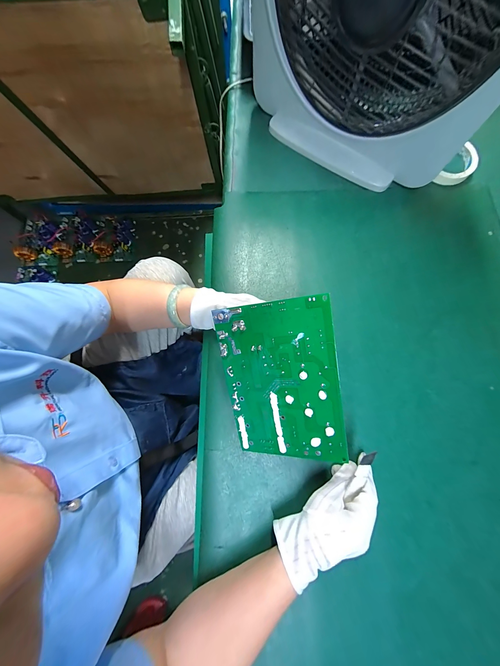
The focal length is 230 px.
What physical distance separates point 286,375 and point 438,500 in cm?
28.7

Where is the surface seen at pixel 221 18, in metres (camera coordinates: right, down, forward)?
(-0.062, -0.687, 0.507)

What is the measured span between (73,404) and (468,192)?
718 millimetres

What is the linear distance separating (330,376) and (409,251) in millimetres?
299

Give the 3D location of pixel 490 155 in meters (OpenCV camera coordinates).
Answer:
(0.452, -0.334, 0.436)

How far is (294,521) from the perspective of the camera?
28.5cm

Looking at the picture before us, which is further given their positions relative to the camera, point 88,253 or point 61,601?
point 88,253

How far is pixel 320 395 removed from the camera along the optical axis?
0.258 m

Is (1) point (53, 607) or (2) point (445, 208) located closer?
(1) point (53, 607)

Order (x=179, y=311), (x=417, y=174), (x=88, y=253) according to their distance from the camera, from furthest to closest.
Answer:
(x=88, y=253) → (x=417, y=174) → (x=179, y=311)

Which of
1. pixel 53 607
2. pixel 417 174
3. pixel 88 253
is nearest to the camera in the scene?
pixel 53 607

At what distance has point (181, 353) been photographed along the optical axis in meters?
0.515

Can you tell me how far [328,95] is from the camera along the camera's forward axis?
14.88 inches

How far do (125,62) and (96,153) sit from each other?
285mm

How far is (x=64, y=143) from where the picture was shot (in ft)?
2.005

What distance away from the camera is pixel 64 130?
57.5cm

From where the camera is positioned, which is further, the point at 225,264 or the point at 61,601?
the point at 225,264

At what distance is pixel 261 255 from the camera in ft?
1.318

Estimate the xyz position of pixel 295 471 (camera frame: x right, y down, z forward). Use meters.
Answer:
(0.065, 0.199, 0.332)

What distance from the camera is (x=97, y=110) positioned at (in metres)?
0.533

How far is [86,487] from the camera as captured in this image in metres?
0.238

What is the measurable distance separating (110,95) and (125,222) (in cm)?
44.2

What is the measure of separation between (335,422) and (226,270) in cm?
28.1
